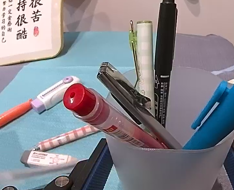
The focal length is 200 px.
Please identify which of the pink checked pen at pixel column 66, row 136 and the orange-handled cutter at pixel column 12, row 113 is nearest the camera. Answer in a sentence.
The pink checked pen is the nearer one.
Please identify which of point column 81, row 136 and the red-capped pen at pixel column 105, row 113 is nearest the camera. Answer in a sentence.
The red-capped pen at pixel column 105, row 113 is the nearer one.
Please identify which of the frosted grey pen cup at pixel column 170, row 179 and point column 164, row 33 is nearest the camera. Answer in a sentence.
The frosted grey pen cup at pixel column 170, row 179 is the nearer one.
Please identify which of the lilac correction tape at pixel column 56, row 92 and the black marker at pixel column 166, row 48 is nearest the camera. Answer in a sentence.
The black marker is the nearer one.
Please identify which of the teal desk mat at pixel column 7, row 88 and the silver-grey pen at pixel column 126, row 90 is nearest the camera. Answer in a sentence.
The silver-grey pen is the nearer one.
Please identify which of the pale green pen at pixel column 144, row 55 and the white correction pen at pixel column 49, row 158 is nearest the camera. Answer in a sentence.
The pale green pen is the nearer one.
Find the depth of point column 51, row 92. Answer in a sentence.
It's about 262 mm away.
